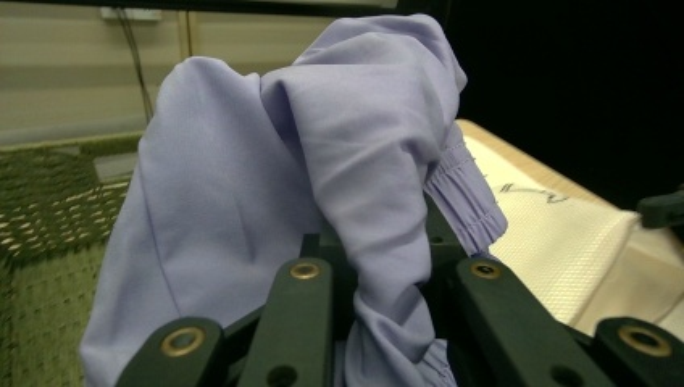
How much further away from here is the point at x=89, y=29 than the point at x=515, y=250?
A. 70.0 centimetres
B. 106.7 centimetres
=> A
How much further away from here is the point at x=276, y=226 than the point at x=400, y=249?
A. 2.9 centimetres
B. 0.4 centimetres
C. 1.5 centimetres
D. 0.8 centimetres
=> A
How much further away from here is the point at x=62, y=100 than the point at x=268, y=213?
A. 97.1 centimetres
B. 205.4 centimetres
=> A
